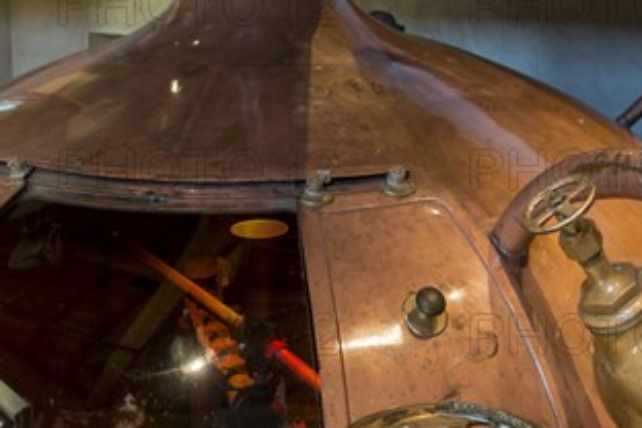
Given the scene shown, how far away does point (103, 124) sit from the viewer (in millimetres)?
1704

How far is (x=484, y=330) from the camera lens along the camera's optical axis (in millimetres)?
1492

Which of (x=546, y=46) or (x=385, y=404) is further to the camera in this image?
(x=546, y=46)

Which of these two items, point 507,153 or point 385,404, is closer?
point 385,404

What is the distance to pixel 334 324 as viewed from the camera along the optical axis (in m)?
1.46

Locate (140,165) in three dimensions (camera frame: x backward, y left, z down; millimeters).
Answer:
(-1594, 268, -72)

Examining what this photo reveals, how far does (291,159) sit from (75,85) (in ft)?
1.64

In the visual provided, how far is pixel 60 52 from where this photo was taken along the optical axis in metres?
5.05

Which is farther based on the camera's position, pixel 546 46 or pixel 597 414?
pixel 546 46

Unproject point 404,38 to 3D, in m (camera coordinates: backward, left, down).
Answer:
(-2.08, -0.16, -0.34)

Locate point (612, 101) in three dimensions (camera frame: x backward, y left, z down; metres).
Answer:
(-3.43, -0.91, -0.35)

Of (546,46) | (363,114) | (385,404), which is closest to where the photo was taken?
(385,404)

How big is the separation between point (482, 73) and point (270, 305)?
697mm

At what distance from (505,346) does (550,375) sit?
2.8 inches

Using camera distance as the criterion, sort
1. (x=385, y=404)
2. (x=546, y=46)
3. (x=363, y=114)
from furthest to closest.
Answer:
(x=546, y=46) → (x=363, y=114) → (x=385, y=404)

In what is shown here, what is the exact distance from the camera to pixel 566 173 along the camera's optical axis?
1.37 m

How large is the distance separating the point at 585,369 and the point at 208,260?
1.85ft

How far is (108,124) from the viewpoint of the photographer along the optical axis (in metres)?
1.70

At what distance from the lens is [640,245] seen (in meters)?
1.76

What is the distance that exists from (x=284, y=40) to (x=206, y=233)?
43 cm

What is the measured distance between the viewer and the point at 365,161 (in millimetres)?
1622

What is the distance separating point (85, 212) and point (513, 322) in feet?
2.22

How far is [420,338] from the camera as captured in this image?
1.46 meters
